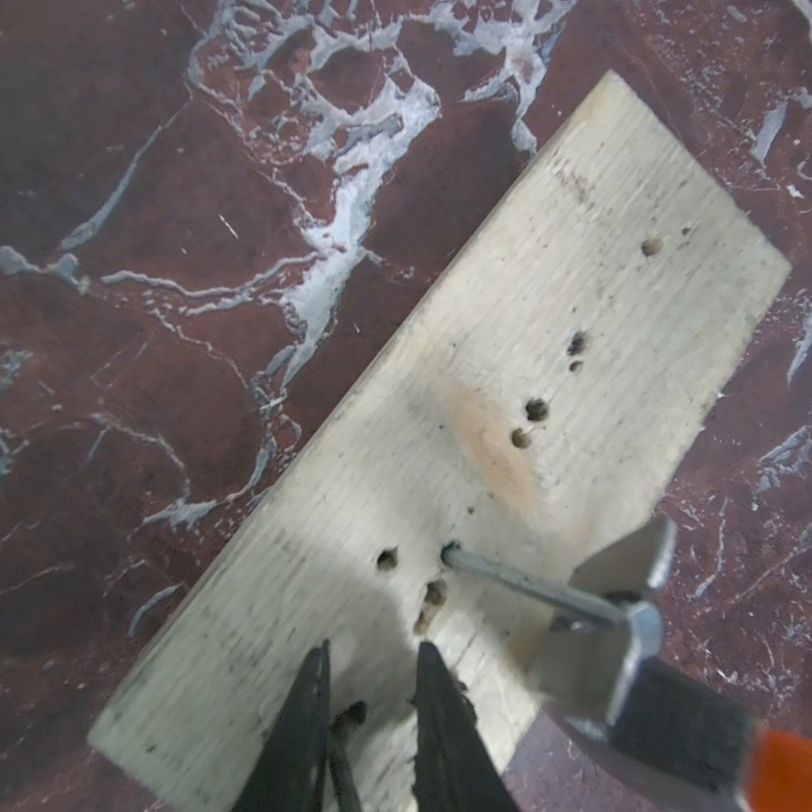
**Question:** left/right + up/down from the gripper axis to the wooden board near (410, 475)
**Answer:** right 0.4 inches; up 1.0 inches

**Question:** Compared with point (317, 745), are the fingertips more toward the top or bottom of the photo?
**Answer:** top

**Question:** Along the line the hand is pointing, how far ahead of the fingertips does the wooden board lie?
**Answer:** 1.0 inches

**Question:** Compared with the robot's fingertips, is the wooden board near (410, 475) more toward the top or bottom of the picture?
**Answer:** top

